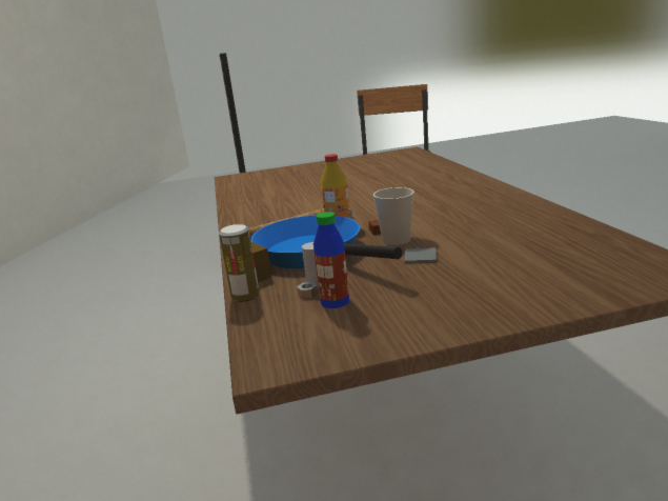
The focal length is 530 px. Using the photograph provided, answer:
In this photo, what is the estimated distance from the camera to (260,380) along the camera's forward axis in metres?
0.727

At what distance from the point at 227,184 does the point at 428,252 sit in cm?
99.6

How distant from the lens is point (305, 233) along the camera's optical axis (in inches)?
49.47

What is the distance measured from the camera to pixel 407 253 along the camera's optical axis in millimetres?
1082

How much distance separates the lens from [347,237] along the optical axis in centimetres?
119.6

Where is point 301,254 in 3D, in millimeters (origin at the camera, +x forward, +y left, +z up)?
(1047, 65, -7)

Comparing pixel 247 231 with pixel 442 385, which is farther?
pixel 442 385

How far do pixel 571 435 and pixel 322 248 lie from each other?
110.8cm

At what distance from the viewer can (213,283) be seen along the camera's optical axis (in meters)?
2.824

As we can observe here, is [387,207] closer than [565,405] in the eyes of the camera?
Yes

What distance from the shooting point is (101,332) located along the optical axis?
243.3cm

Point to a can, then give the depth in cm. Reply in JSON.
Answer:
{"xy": [239, 262], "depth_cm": 93.2}

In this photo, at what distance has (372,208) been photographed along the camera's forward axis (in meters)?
1.415

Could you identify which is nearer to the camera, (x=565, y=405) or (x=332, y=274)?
(x=332, y=274)

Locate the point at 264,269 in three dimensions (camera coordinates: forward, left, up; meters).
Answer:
(1.041, 0.137, -0.038)

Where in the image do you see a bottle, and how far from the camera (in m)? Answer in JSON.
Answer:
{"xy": [330, 263], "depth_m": 0.873}

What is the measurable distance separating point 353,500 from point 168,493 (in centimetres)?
52.4

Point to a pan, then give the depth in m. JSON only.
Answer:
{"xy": [304, 233], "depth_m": 1.256}

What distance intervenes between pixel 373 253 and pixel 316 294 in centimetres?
13.0

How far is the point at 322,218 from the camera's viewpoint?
85.7cm
